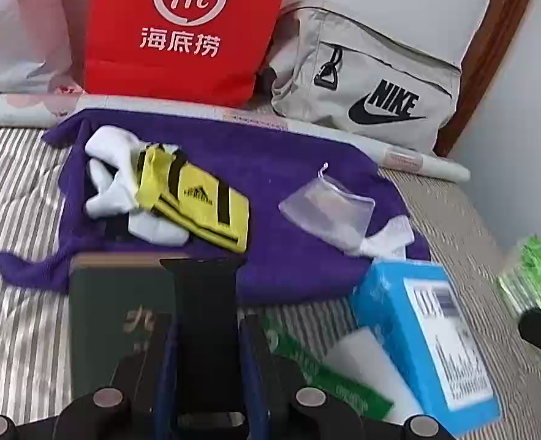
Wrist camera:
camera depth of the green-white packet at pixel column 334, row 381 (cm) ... 23
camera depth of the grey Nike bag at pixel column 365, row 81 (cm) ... 49
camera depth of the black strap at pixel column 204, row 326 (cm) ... 11
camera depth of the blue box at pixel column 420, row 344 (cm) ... 26
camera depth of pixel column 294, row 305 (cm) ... 32
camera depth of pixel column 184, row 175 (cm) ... 32
